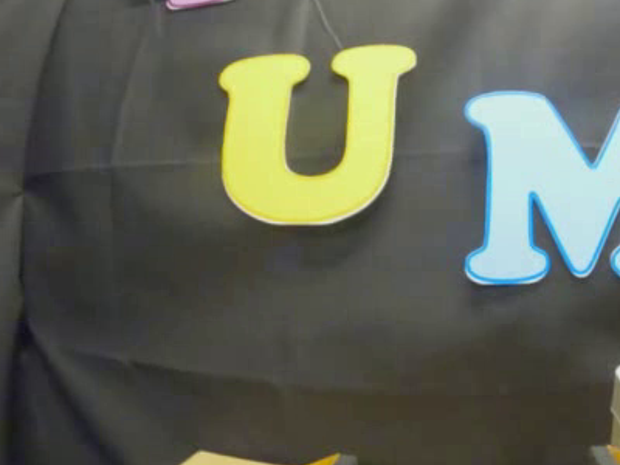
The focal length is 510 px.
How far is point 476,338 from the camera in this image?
71.1 cm

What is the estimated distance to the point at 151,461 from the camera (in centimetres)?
93.1

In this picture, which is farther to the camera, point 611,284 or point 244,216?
point 244,216

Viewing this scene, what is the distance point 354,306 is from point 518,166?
0.361 metres

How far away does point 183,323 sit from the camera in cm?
89.1

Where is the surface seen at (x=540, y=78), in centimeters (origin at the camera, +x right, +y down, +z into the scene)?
(36.2, -29.7, 71.6)

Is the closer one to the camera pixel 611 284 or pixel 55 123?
pixel 611 284

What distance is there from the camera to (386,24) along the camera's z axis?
2.674 ft

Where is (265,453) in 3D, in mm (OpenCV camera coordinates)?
(-107, 452, 836)

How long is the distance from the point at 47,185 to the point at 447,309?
0.925m

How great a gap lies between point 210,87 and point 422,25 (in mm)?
415

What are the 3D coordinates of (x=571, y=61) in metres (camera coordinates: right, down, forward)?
(0.415, -0.337, 0.701)

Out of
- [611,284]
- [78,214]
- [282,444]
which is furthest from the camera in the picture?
[78,214]

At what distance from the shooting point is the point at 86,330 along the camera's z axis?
97.9 cm

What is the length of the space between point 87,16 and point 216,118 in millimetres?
602

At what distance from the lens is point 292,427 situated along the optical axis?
0.816 meters

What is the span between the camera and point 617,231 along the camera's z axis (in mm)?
653

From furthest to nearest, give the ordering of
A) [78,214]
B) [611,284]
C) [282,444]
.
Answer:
[78,214] > [282,444] > [611,284]

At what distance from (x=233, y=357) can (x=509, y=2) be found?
0.862 m

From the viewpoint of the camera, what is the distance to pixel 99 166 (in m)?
0.986

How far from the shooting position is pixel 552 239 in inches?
26.98

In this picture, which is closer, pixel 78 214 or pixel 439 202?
pixel 439 202

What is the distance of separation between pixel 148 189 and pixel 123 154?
0.382ft
